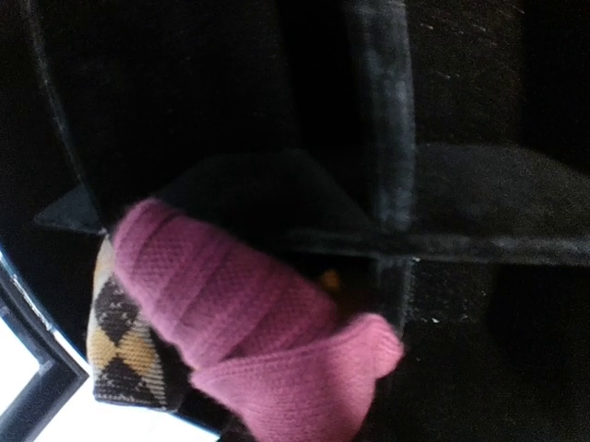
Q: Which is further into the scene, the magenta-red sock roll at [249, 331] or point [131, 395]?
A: Point [131, 395]
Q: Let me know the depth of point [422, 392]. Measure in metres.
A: 0.100 m
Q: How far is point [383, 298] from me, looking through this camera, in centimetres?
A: 6.1 cm
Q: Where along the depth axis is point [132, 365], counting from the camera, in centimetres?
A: 9.1 cm
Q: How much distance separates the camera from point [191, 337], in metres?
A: 0.056 m
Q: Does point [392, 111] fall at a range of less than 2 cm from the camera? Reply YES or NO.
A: NO
